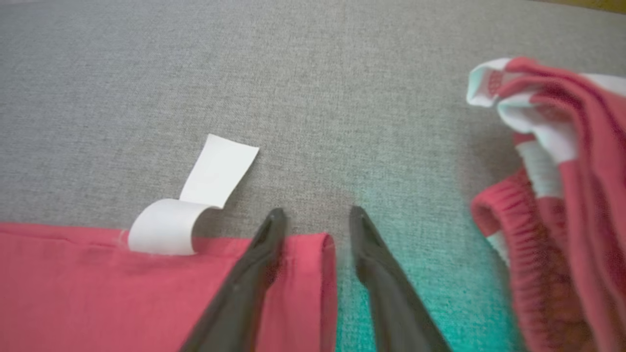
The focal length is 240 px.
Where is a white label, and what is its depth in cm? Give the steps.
Pixel: (195, 205)
Edges: (153, 253), (226, 139)
Apparent span = sqrt((226 - 153)^2 + (253 - 139)^2) = 135 px
Real span ≈ 5.6 cm
Depth = focal length * real span / apparent span = 240 * 5.6 / 135 = 10.0 cm
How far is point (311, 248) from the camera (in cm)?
8.7
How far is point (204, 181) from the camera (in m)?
0.10
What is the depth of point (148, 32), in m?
0.15
